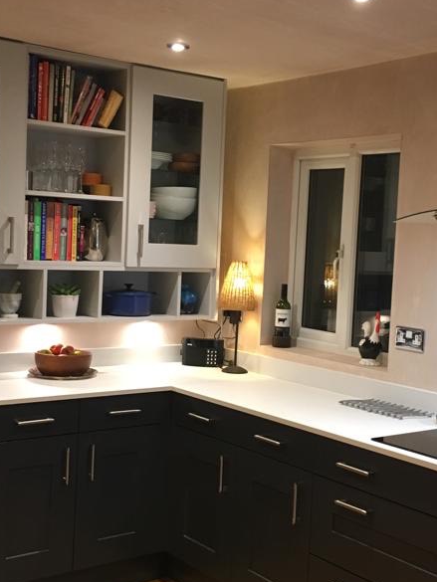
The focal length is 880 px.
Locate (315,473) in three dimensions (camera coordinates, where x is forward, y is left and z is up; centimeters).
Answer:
(319, -35, -66)

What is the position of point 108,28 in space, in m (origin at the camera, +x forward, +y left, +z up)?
(3.41, 0.43, 1.01)

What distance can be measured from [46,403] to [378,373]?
1.41 m

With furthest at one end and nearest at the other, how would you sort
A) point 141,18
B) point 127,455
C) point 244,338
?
point 244,338
point 127,455
point 141,18

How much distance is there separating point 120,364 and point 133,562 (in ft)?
3.25

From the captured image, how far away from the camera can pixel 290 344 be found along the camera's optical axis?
442cm

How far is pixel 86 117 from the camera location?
4058 millimetres

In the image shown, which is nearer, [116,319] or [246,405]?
[246,405]

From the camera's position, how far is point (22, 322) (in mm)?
3947

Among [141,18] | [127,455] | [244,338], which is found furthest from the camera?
[244,338]

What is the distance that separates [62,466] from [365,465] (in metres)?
1.33

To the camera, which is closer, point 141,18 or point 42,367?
point 141,18

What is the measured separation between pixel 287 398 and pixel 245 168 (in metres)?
1.40

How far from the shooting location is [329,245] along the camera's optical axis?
14.3 feet

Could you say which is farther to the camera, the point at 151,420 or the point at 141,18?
the point at 151,420

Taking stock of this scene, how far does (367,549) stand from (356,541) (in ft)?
0.19

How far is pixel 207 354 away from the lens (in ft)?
14.8

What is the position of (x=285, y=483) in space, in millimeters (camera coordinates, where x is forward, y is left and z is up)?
(3325, -253, -728)

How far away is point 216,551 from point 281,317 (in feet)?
4.14

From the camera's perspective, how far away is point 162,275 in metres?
4.56

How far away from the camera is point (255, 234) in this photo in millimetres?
4531

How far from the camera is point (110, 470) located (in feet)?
12.4

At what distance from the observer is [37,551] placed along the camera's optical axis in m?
3.60
